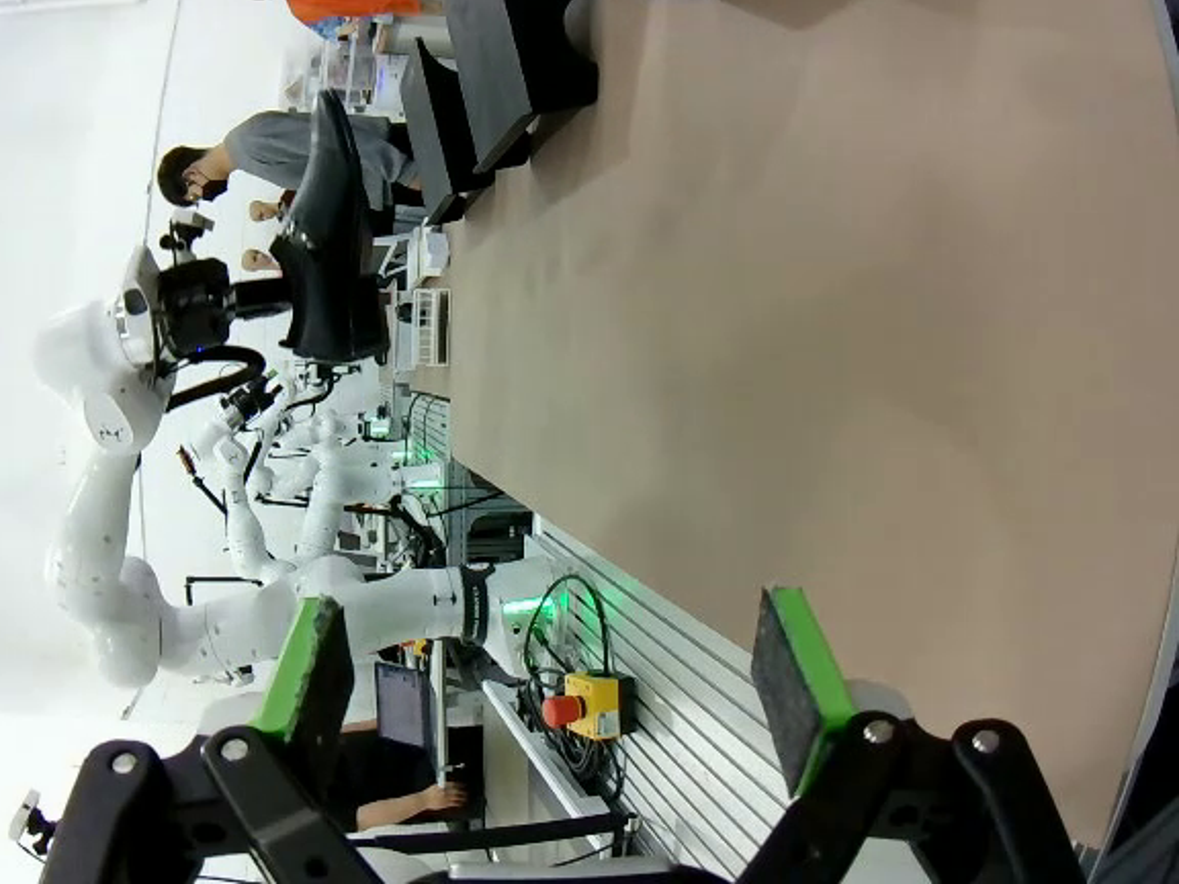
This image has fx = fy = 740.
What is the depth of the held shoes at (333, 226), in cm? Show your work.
Physical span: about 9.2 cm
Opposite edges: (278, 233), (370, 222)
Apparent span = sqrt((370 - 278)^2 + (233 - 222)^2) = 93 px
Depth = focal length * physical span / apparent span = 740 * 9.2 / 93 = 73.2 cm
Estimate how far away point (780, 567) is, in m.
0.358
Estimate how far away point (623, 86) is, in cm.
55.7
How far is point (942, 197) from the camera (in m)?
0.251
